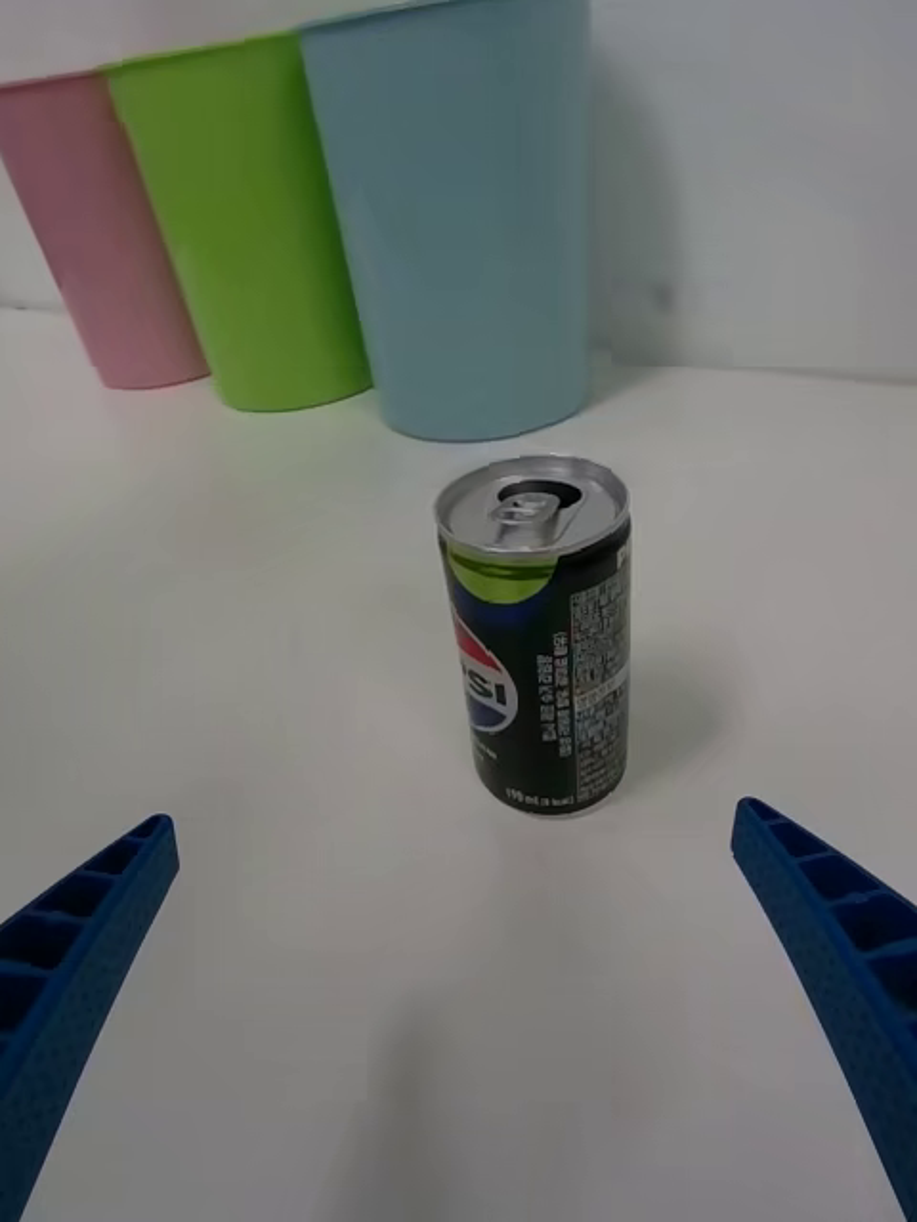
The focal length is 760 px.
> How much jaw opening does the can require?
0.048 m
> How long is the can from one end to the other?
0.112 m
